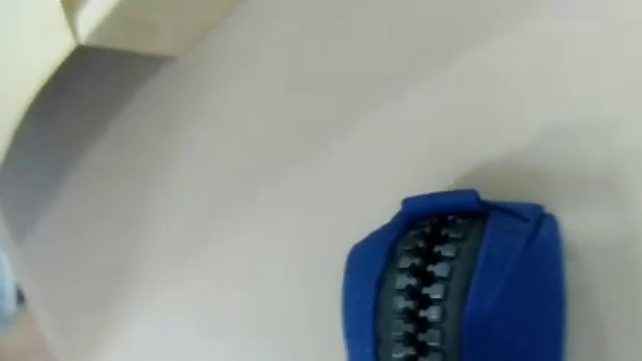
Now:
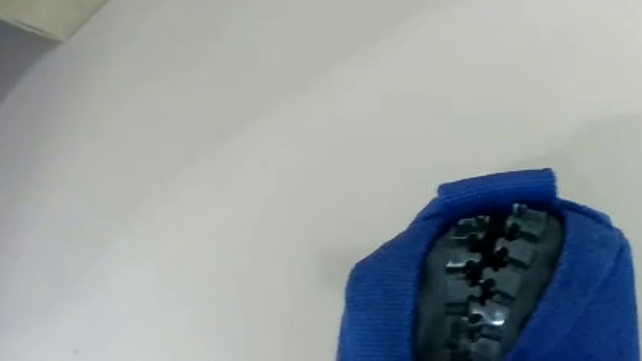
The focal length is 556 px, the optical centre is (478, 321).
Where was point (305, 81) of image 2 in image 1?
[378, 102]
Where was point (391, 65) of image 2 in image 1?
[442, 90]
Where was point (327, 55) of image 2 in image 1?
[393, 82]
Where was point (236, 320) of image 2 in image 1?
[330, 278]
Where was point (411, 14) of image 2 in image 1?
[456, 49]
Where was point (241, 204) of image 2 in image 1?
[333, 194]
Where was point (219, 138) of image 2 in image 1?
[315, 144]
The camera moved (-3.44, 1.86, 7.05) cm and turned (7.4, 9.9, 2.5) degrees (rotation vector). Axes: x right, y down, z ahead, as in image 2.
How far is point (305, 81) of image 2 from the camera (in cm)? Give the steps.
Same point in image 1: (378, 102)
Lens distortion: too large to triangulate
Depth by eye ≈ 19.2 cm
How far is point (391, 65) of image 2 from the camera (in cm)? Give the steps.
Same point in image 1: (442, 90)
Lens distortion: too large to triangulate
Depth by eye ≈ 19.3 cm
